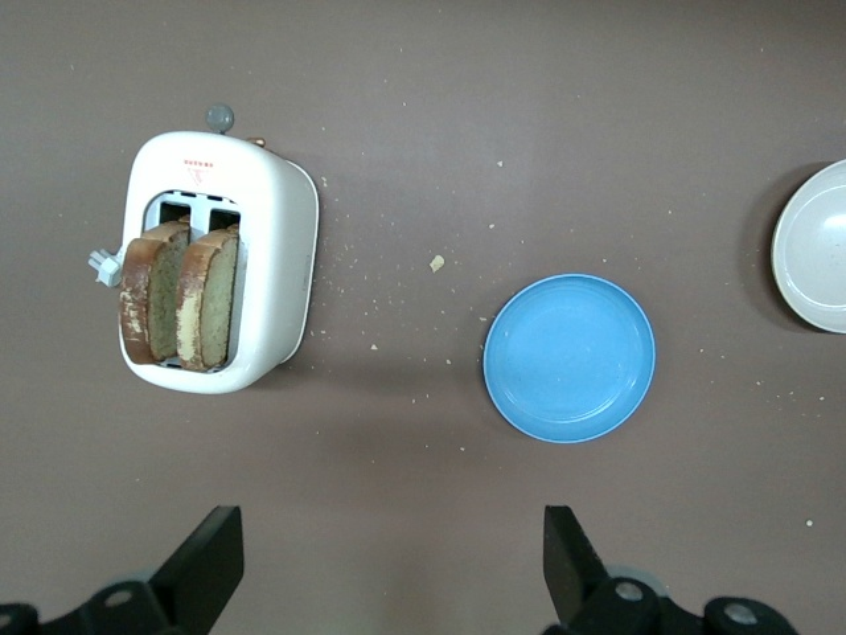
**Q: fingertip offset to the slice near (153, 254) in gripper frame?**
18.7 cm left; 9.3 cm up; 21.1 cm forward.

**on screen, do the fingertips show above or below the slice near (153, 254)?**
Below.

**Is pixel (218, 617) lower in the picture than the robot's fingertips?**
Yes.

